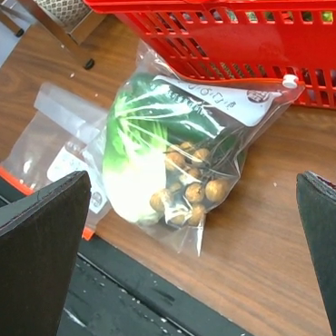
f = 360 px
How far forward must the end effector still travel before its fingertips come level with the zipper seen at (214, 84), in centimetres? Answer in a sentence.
Moving straight along its axis, the tool tip reaches the level of the zipper seen at (214, 84) after 22.6 centimetres.

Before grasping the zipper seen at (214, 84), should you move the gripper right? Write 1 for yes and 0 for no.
1

